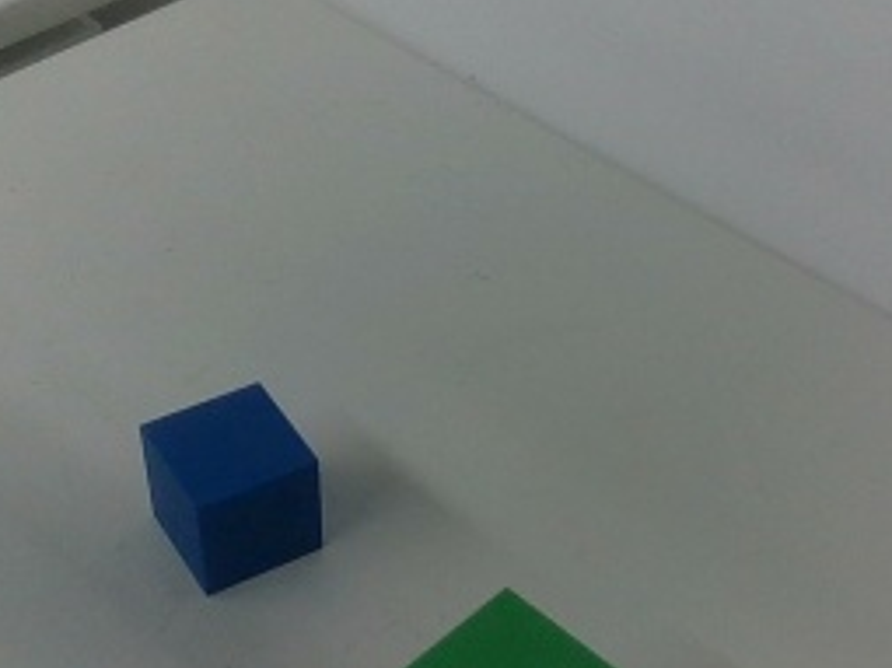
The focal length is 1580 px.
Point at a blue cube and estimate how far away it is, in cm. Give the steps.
Location: (236, 480)
Edge pixels: (202, 404), (268, 569)
Span in the image = √((268 − 202)² + (569 − 404)²) = 178 px
Physical span ≈ 6.8 cm
Distance = focal length × physical span ÷ span in the image = 1580 × 6.8 ÷ 178 = 60.4 cm
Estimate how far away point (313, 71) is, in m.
0.83
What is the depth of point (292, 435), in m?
0.59
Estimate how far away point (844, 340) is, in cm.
71.5
